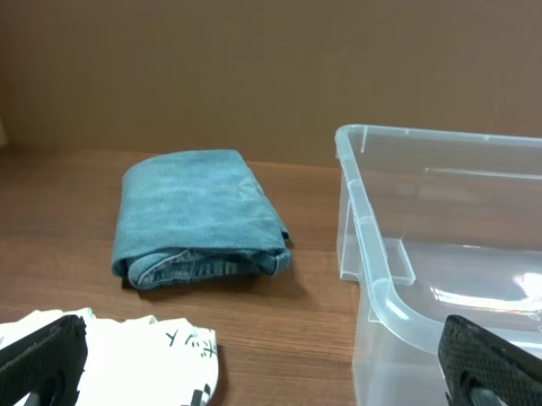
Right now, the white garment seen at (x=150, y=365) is 18 centimeters from the gripper tips.
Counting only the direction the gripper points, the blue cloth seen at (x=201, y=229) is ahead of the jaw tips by 24 centimeters.
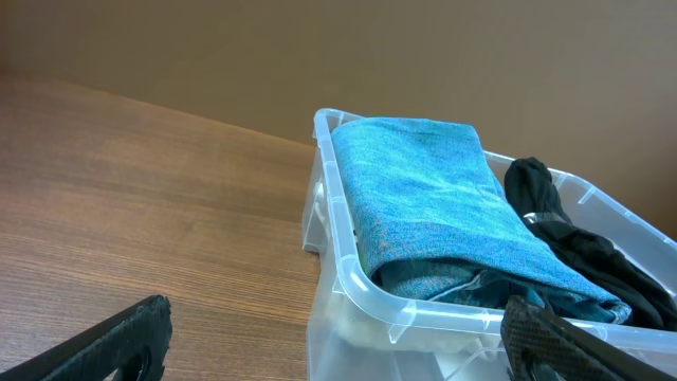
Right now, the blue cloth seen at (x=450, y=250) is 13 centimeters from the gripper tips.
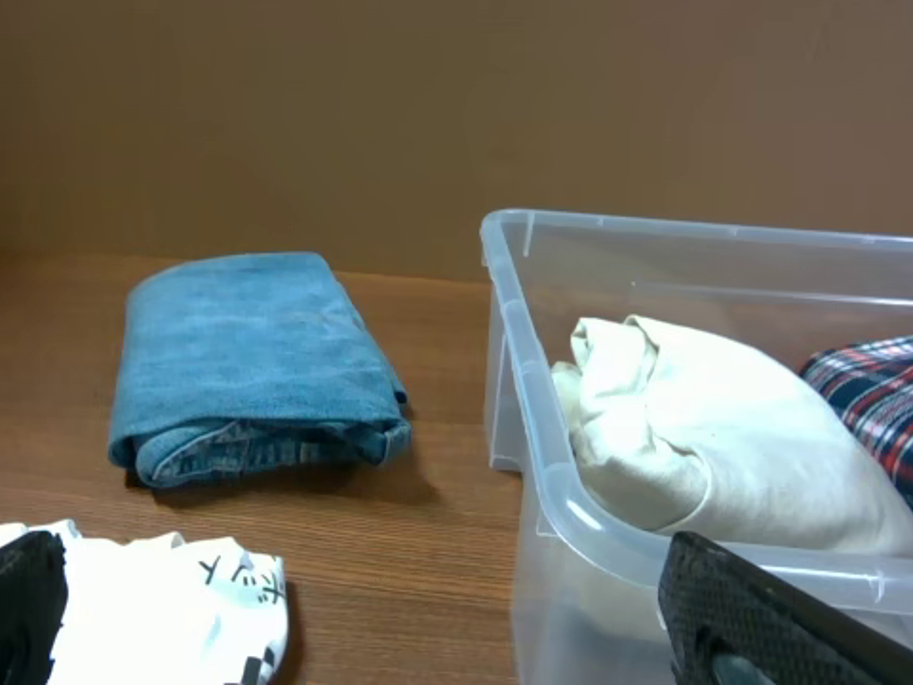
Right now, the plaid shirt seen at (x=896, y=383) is 39 centimeters from the gripper tips.
